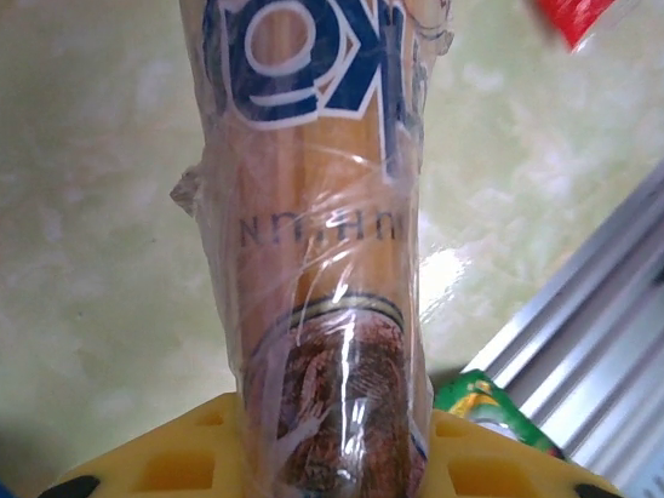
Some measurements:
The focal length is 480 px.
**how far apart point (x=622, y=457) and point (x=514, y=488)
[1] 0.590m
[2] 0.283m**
[2] 0.283m

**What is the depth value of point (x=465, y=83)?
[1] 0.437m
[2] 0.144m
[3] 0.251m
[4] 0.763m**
[3] 0.251m

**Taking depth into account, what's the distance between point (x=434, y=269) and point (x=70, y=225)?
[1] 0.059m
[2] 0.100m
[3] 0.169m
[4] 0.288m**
[3] 0.169m

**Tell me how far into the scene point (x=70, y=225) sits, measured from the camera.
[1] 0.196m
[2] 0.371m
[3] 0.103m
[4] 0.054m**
[1] 0.196m

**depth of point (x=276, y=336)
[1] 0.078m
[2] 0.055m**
[2] 0.055m

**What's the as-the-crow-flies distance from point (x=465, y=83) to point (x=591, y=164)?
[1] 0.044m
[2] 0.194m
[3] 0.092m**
[3] 0.092m

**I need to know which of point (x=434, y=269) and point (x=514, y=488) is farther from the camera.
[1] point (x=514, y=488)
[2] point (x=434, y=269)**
[2] point (x=434, y=269)

